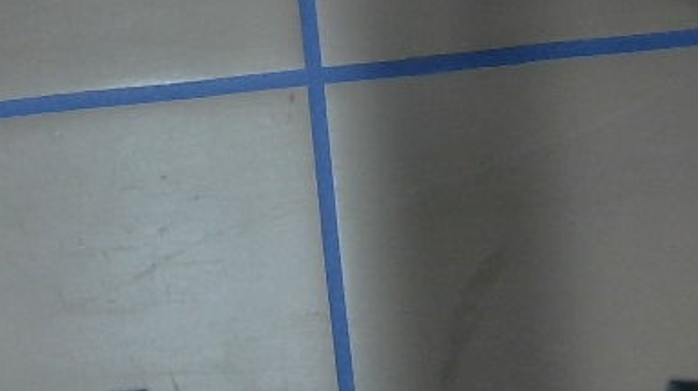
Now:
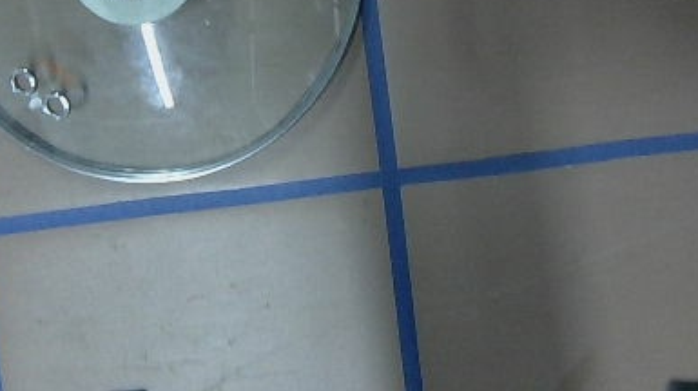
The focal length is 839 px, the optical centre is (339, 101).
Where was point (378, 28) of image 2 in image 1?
out of view
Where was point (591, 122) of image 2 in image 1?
[510, 25]
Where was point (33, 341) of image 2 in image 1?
out of view
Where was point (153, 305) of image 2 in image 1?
[88, 193]
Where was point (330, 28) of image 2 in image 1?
out of view
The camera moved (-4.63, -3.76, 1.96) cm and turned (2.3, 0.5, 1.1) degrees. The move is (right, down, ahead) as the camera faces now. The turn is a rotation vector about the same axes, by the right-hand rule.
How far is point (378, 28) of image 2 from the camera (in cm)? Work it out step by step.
Match in image 1: out of view, so can't triangulate
Estimated depth ≈ 46.3 cm
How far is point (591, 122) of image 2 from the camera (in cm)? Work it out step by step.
Match in image 1: (510, 25)
Lens distortion: small
With the camera's turn undone = (510, 25) rotated by (-2.3, -0.5, -1.1) degrees = (501, 56)
Parallax in x = 501 - 591 = -90 px
Pixels from centre = 501 - 339 = 162 px
Depth = (focal length * move right - pixels from centre * move ahead) / parallax = (839 * (-4.63) - 162 * 1.96) / (-90) = (-3884.57 - 317.52) / (-90) = -4202.09 / (-90) = 46.7 cm
